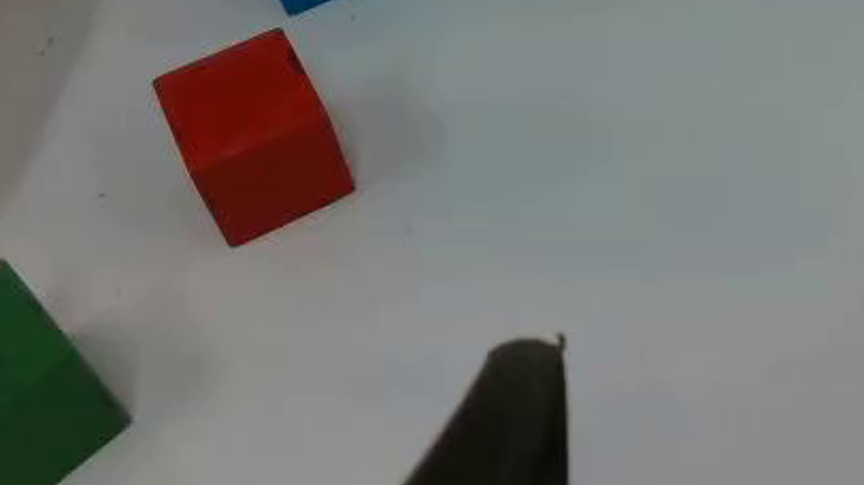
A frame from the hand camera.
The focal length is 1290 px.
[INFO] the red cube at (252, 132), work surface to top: 5 cm
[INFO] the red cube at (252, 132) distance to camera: 45 cm
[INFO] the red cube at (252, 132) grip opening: 5 cm
